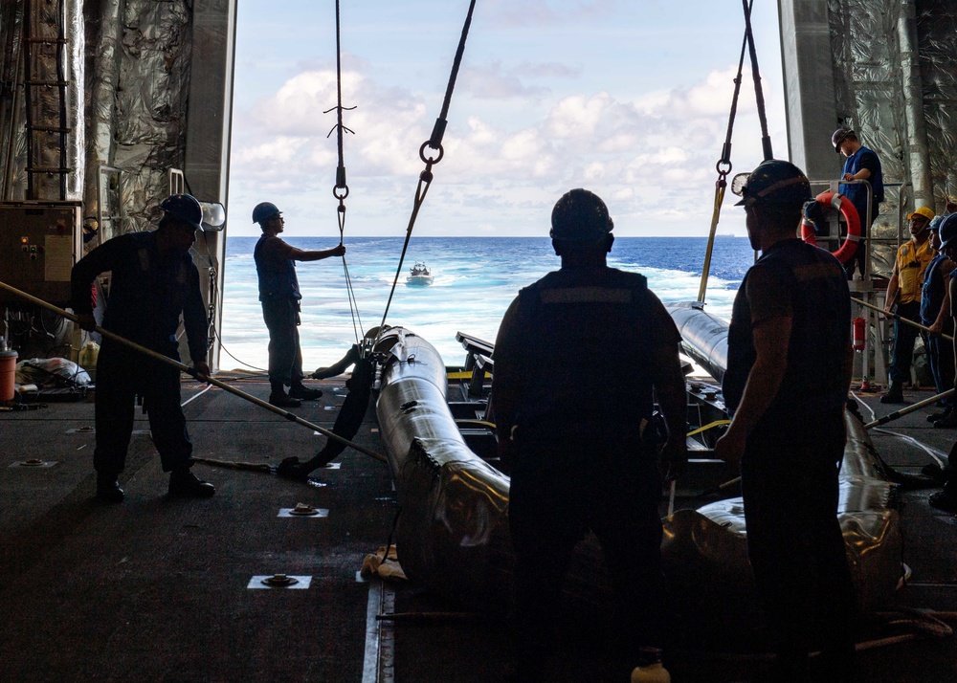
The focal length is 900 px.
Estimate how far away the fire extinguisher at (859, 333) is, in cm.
955.5
